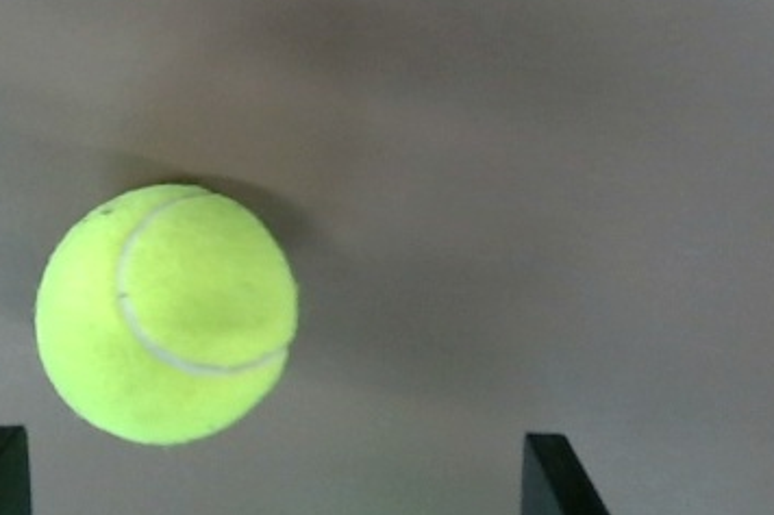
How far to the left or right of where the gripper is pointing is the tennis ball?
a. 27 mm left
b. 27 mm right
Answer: a. 27 mm left
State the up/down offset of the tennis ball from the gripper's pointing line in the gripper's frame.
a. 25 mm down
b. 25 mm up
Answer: b. 25 mm up
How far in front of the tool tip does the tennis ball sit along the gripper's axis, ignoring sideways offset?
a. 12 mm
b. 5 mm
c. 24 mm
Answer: c. 24 mm
